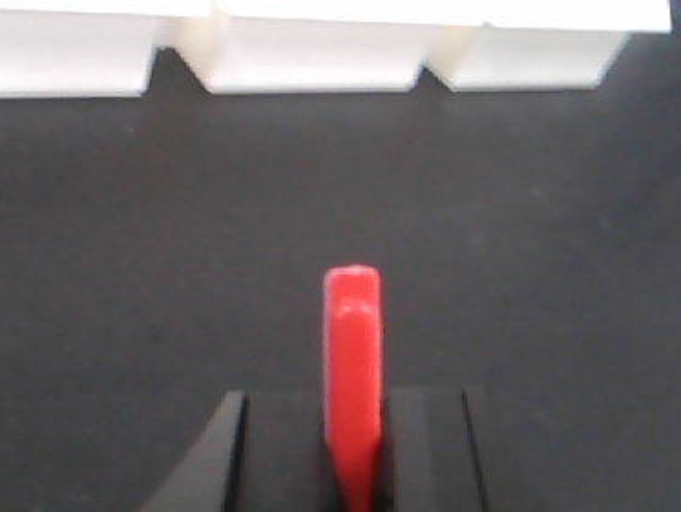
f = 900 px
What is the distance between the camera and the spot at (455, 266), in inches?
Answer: Roughly 15.3 inches.
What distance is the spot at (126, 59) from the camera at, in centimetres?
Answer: Roughly 40.1 centimetres.
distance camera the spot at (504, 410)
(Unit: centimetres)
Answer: Roughly 32.9 centimetres.
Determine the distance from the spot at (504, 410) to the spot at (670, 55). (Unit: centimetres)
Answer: Roughly 47.8 centimetres.
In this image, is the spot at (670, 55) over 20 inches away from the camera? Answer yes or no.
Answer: Yes.
